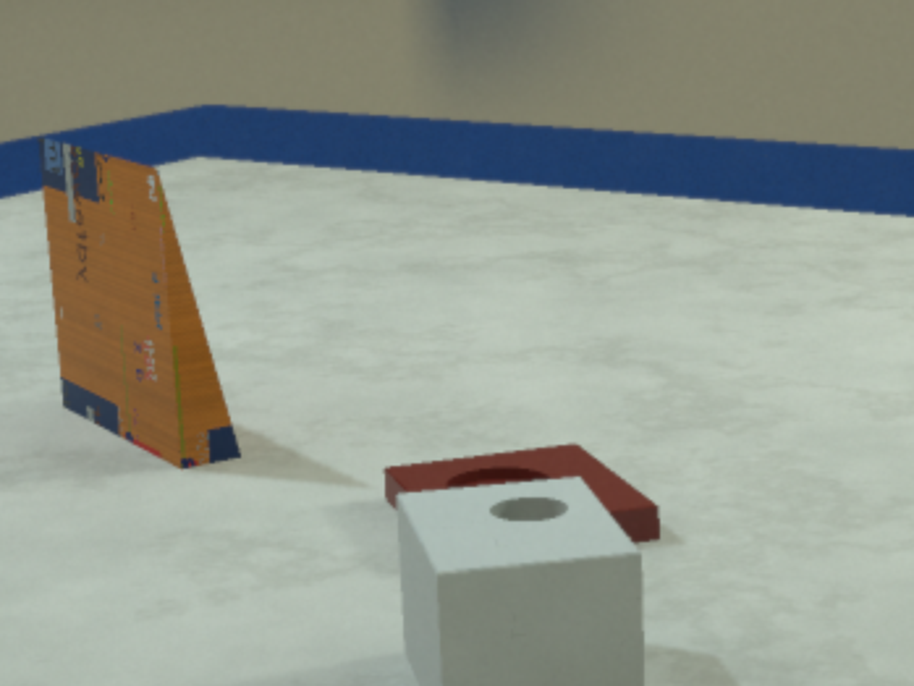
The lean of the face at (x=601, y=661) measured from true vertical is 0 deg.
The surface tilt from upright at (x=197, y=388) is 0 deg.
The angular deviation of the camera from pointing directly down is 76 deg.
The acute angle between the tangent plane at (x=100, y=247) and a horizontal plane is 90 deg.
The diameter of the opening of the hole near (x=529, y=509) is 1.9 centimetres.
